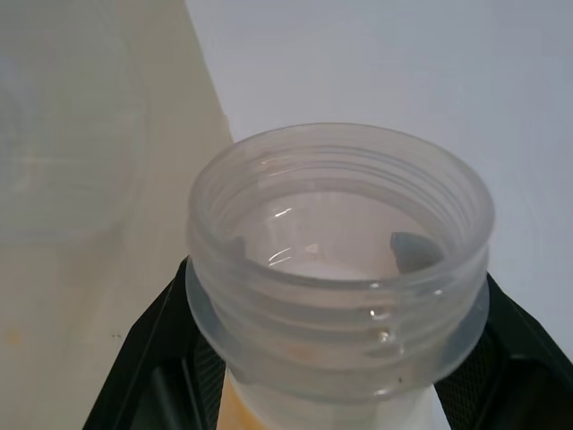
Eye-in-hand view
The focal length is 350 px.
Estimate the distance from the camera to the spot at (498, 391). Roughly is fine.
0.06 m
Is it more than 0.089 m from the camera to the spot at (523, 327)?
no
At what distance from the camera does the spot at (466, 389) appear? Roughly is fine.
0.07 m
